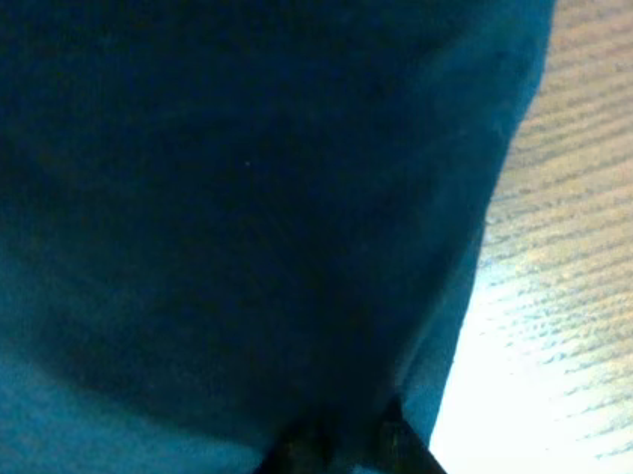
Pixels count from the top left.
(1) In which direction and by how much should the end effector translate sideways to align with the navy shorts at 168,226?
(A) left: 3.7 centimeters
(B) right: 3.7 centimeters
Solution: A
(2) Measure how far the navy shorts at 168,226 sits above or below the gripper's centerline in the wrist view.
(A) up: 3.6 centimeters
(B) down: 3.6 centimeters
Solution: A
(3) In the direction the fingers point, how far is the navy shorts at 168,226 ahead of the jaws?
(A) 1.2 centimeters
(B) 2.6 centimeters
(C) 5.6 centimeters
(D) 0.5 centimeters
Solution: B
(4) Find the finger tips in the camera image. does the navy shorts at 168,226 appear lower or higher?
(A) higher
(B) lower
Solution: A
